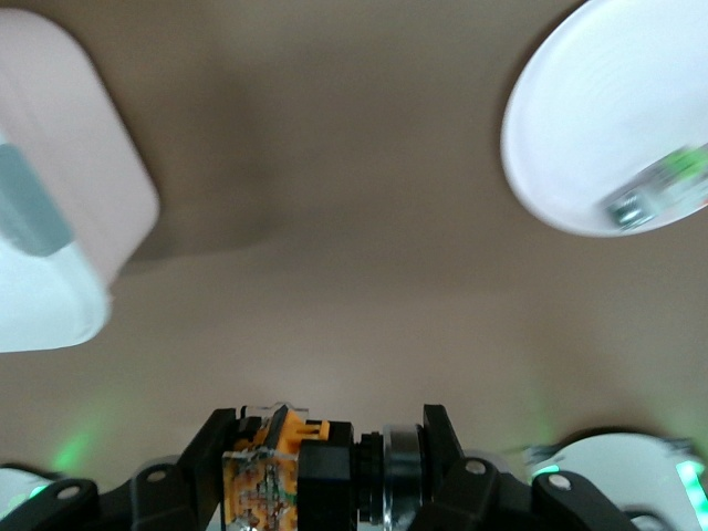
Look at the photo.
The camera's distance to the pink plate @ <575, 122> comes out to 0.32 m.
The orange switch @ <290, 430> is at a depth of 0.14 m.
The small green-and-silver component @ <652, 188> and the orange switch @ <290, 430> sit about 0.33 m from each other.
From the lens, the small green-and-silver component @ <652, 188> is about 0.32 m away.
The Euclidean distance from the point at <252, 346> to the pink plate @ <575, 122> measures 0.41 m.
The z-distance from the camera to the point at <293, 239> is 0.42 m.
